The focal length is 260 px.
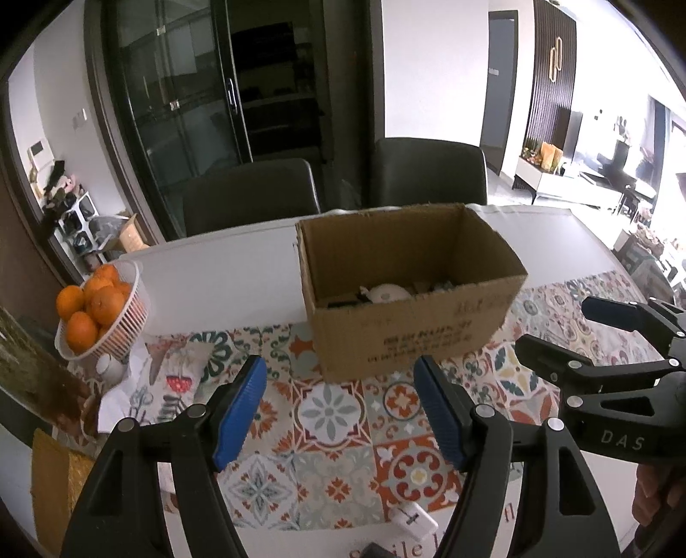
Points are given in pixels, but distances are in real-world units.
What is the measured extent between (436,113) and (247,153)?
105.2 cm

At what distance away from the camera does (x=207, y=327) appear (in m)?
0.398

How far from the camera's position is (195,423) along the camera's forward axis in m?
0.069

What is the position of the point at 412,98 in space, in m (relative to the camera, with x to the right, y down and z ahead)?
(0.365, -0.979, 1.037)

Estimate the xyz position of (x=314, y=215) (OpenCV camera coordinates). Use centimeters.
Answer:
(-5.9, -17.3, 57.9)

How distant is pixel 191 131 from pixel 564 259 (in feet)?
5.628

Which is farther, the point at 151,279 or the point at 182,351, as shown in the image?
the point at 151,279

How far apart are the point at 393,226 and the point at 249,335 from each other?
262 millimetres

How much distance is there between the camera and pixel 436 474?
0.237 meters

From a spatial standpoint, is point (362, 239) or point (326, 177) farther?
point (326, 177)

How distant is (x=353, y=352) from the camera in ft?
0.869

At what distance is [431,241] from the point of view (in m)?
0.360

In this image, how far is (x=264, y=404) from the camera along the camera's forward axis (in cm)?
31.1

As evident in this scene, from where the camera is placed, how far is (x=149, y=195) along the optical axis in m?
1.291

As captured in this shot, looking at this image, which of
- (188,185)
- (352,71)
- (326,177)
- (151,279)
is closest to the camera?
(151,279)

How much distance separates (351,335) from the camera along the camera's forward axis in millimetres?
241

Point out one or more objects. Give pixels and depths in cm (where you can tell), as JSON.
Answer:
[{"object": "white adapter", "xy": [414, 520]}, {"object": "patterned cloth", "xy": [339, 412], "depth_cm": 30.1}, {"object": "cardboard box", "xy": [407, 309], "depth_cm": 22.5}]

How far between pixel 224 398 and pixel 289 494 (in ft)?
0.798
